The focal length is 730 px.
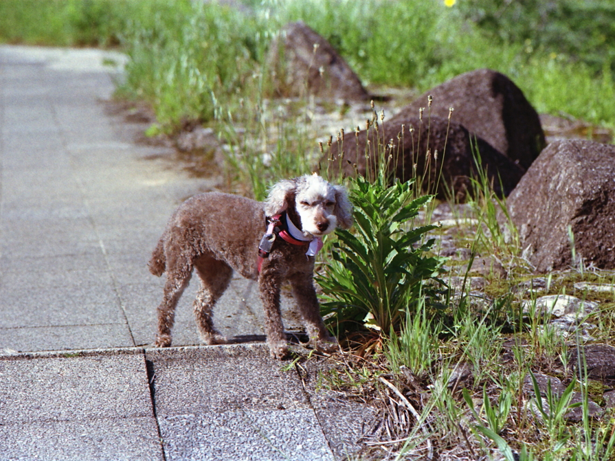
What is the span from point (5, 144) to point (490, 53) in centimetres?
657

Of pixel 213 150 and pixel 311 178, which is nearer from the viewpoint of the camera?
pixel 311 178

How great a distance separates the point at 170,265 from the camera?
3.58 meters

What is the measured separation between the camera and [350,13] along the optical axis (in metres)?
11.4

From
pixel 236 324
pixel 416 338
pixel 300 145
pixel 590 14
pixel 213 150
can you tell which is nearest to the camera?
pixel 416 338

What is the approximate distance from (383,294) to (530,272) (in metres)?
1.45

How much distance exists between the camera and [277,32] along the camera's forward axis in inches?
269

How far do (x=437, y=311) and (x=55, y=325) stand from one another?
2057 mm

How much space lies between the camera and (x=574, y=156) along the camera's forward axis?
4656 mm

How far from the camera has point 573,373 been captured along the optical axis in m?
3.30

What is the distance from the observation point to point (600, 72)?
1284 cm

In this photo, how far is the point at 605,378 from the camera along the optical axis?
3.27 metres

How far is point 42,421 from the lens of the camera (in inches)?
119

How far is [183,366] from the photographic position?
348cm

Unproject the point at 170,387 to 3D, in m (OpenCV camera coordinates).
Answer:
(-0.63, 0.72, 3.31)

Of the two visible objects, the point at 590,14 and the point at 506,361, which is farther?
the point at 590,14

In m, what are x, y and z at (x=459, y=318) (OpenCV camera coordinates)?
(0.77, 0.44, 3.66)

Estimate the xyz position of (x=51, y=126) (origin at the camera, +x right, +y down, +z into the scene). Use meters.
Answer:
(-3.19, -1.29, 9.00)

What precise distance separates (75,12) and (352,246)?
48.4 feet

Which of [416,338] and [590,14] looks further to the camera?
[590,14]

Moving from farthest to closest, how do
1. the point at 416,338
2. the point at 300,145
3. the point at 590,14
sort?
the point at 590,14 > the point at 300,145 > the point at 416,338

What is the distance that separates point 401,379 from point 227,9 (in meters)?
9.75

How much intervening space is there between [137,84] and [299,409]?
7.69 meters
